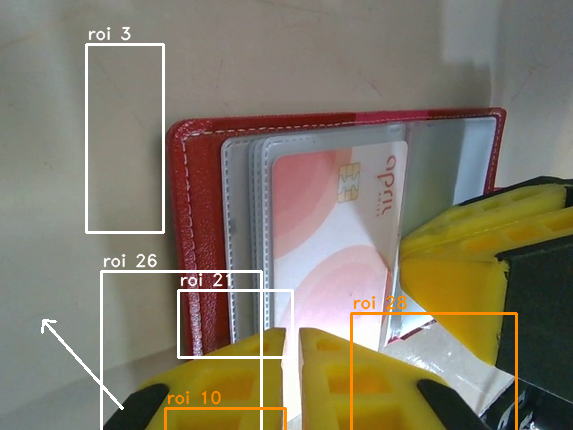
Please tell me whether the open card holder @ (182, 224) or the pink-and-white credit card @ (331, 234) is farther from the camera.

The pink-and-white credit card.

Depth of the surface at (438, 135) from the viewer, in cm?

13.0 centimeters.

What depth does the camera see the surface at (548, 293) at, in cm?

9.6 centimeters.

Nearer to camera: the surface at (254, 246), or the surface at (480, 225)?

The surface at (254, 246).

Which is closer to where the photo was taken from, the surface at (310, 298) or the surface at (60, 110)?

The surface at (60, 110).

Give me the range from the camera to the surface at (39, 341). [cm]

7.4 centimeters.

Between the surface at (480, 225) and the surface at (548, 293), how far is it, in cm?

3.7 centimeters.

